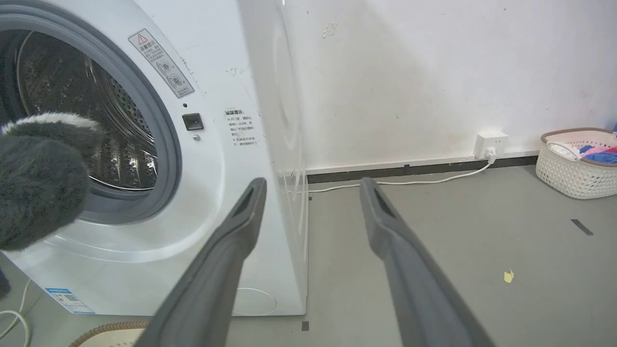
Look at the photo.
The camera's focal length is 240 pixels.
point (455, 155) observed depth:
890 mm
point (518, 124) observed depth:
826 mm
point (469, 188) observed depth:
838 mm
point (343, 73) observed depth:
761 mm
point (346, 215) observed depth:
806 mm
